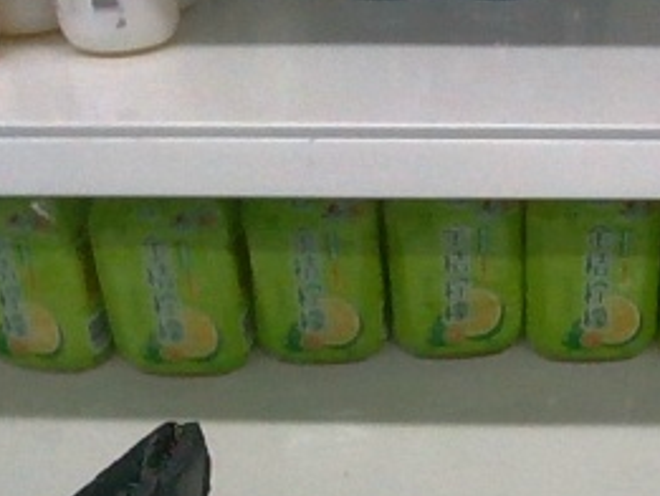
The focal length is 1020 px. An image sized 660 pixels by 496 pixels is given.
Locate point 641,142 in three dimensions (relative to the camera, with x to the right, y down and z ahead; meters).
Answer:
(0.150, -0.051, 0.475)

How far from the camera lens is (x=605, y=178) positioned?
48.5 cm

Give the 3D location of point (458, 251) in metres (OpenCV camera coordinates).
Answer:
(0.090, 0.003, 0.703)

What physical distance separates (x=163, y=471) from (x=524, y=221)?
62.5cm

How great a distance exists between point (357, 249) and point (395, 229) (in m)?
0.030

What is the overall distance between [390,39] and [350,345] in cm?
24.5

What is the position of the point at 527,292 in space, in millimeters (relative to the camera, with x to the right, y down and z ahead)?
(143, 32, 726)

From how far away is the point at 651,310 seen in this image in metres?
0.709

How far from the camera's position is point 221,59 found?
1.939 ft

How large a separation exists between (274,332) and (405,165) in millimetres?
282

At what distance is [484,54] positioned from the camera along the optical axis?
576 millimetres

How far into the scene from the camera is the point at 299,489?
0.666 m

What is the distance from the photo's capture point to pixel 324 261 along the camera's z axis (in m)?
0.712

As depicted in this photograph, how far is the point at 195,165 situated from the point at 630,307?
0.345 metres

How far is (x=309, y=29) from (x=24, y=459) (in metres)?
0.342

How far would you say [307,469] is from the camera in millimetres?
680

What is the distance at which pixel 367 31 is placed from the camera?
0.620m

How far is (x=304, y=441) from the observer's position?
703mm
